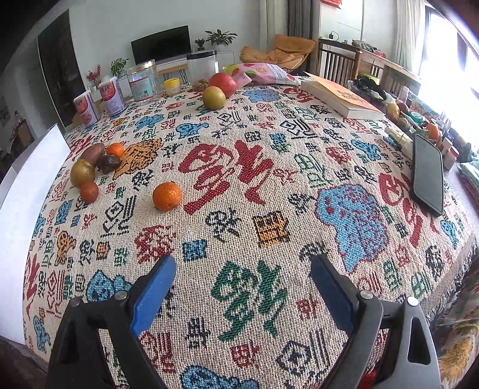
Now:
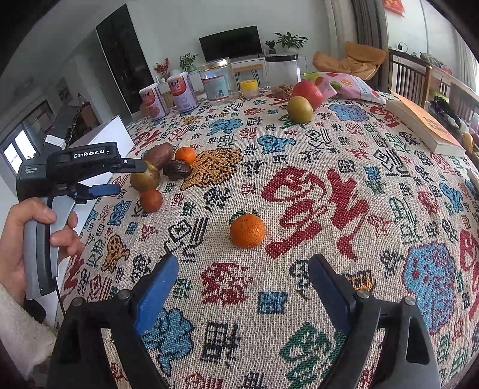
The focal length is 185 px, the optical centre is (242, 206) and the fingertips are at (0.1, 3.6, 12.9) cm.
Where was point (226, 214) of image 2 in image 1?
[150, 189]
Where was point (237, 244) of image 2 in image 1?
[160, 209]
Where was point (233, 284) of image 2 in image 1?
[161, 241]
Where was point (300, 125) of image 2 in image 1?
[214, 111]
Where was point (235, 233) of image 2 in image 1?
[156, 199]
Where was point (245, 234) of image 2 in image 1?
[163, 197]
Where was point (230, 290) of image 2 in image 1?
[158, 247]
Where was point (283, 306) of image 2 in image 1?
[204, 251]
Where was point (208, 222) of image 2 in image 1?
[136, 199]
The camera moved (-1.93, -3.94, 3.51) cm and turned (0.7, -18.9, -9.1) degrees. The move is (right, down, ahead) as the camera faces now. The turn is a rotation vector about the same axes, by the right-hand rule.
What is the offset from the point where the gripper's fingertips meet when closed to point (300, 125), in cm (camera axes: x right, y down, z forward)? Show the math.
Match in image 1: (214, 111)
Lens distortion: too large to triangulate
Estimated depth ≈ 29.5 cm
Right of the camera ≈ 10.4 cm
Down from the camera ≈ -14.3 cm
Offset = (right, down, depth) − fingertips = (10.4, -14.3, 29.5) − (0.1, 3.6, 12.9) = (10.3, -17.9, 16.6) cm
Between the fingers? no
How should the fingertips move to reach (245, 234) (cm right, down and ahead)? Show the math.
Match in image 1: (163, 197)
Lens distortion: small
With the camera's turn undone = (163, 197) rotated by (-0.7, 18.9, 9.1) degrees = (230, 193)
Disparity in y = 193 − 234 = -41 px
Pixels from centre = 193 − 206 = -13 px
Depth = (focal length × move down − pixels from centre × move ahead) ÷ disparity = (185 × (-3.94) − (-13) × 3.51) ÷ (-41) = (-728.9 − (-45.63)) ÷ (-41) = -683.27 ÷ (-41) = 16.7 cm
Right of the camera = (x − centre x) × depth ÷ focal length = (245 − 242) × 16.7 ÷ 185 = 0.3 cm
Down from the camera = (y − centre y) × depth ÷ focal length = (234 − 206) × 16.7 ÷ 185 = 2.5 cm
Offset = (right, down, depth) − fingertips = (0.3, 2.5, 16.7) − (0.1, 3.6, 12.9) = (0.2, -1.1, 3.8) cm
Between the fingers? no
